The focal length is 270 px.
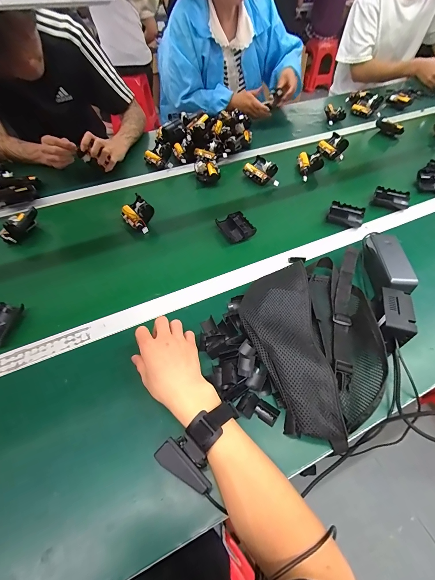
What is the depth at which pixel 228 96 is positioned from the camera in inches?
38.40

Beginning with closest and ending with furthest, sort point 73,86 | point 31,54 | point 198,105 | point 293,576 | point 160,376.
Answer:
point 293,576
point 160,376
point 31,54
point 73,86
point 198,105

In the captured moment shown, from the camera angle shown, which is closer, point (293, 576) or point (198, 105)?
point (293, 576)

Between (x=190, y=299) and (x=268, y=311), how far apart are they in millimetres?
155

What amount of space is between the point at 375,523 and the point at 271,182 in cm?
109.6

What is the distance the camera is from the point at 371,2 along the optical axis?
3.514 feet

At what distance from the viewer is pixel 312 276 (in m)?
0.533

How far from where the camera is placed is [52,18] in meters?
0.710

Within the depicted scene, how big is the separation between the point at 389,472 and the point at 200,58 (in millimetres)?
1520

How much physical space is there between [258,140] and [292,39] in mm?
417

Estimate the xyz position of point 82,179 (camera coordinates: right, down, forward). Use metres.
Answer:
(-0.393, -0.320, 0.798)

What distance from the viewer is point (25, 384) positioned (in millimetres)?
410

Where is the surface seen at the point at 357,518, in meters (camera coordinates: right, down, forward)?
(0.450, 0.733, 0.883)

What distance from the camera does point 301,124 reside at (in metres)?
1.033

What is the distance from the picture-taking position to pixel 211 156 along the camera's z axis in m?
0.804

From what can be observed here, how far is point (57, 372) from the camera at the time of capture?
423 mm

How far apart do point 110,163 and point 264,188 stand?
0.418m

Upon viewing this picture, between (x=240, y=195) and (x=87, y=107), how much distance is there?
647mm

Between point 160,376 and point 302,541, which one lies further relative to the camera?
point 160,376

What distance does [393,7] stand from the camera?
1100 mm

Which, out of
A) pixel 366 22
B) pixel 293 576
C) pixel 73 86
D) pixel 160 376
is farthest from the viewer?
pixel 366 22

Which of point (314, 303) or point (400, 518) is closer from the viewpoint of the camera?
point (314, 303)

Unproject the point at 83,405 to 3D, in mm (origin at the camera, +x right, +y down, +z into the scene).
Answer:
(-198, 170, 404)
